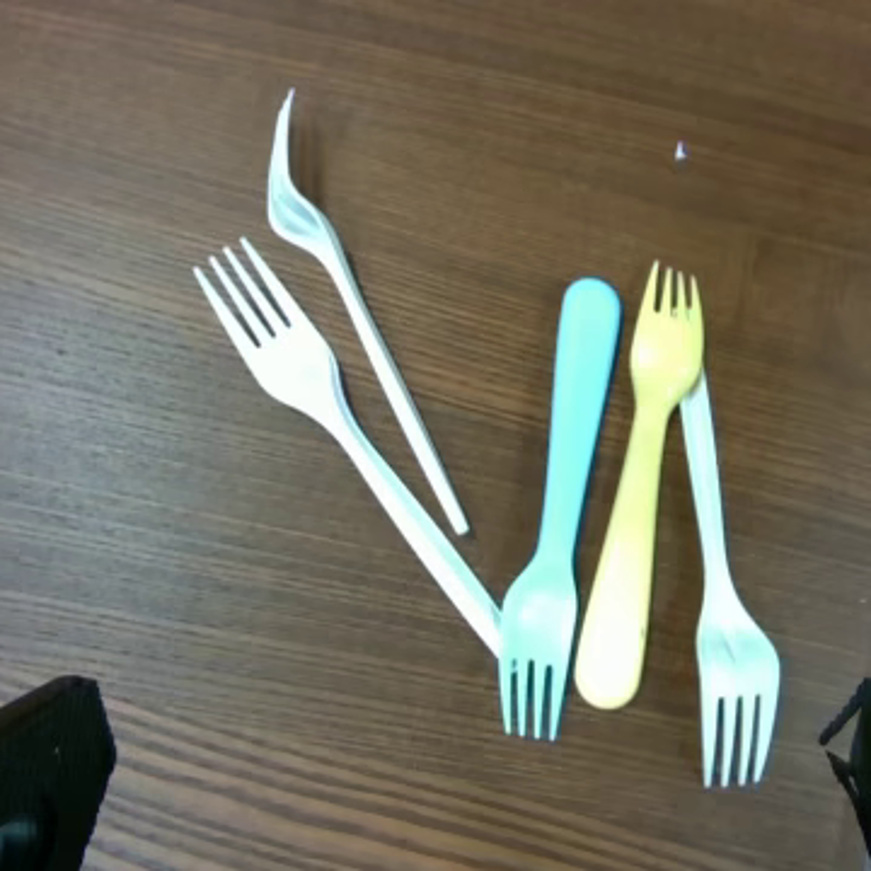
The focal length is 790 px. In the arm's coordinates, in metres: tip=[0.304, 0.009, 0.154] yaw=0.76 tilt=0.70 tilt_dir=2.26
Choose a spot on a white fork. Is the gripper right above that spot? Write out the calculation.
White fork: pixel (739, 661)
Spot straight below the gripper: (451, 661)
Error right in the picture ≈ 0.096 m
Error up in the picture ≈ 0.000 m
Picture right, in the arm's axes = (cos(yaw), sin(yaw)) = (cos(0.76), sin(0.76)) = (0.725, 0.689)
Picture up, in the arm's axes = (-sin(yaw), cos(yaw)) = (-0.689, 0.725)
Move = error right × picture right + error up × picture up = 0.096 × (0.725, 0.689) + 0.000 × (-0.689, 0.725) = (0.070, 0.066) m
Goal = tip + move = (0.304, 0.009) + (0.070, 0.066) = (0.374, 0.075) m
Length of the move = √(0.070² + 0.066²) = 0.096 m
Lined up (within 0.02 m)? 0.096 ≥ 0.02, so no
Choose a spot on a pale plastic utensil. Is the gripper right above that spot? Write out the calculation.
Pale plastic utensil: pixel (540, 596)
Spot straight below the gripper: (451, 661)
Error right in the picture ≈ 0.029 m
Error up in the picture ≈ 0.021 m
Picture right, in the arm's axes = (cos(yaw), sin(yaw)) = (cos(0.76), sin(0.76)) = (0.725, 0.689)
Picture up, in the arm's axes = (-sin(yaw), cos(yaw)) = (-0.689, 0.725)
Move = error right × picture right + error up × picture up = 0.029 × (0.725, 0.689) + 0.021 × (-0.689, 0.725) = (0.007, 0.035) m
Goal = tip + move = (0.304, 0.009) + (0.007, 0.035) = (0.311, 0.044) m
Length of the move = √(0.007² + 0.035²) = 0.036 m
Lined up (within 0.02 m)? 0.036 ≥ 0.02, so no
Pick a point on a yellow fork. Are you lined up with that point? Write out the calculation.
Yellow fork: pixel (668, 327)
Spot straight below the gripper: (451, 661)
Error right in the picture ≈ 0.076 m
Error up in the picture ≈ 0.115 m
Picture right, in the arm's axes = (cos(yaw), sin(yaw)) = (cos(0.76), sin(0.76)) = (0.725, 0.689)
Picture up, in the arm's axes = (-sin(yaw), cos(yaw)) = (-0.689, 0.725)
Move = error right × picture right + error up × picture up = 0.076 × (0.725, 0.689) + 0.115 × (-0.689, 0.725) = (-0.024, 0.136) m
Goal = tip + move = (0.304, 0.009) + (-0.024, 0.136) = (0.280, 0.145) m
Length of the move = √((-0.024)² + 0.136²) = 0.138 m
Lined up (within 0.02 m)? 0.138 ≥ 0.02, so no
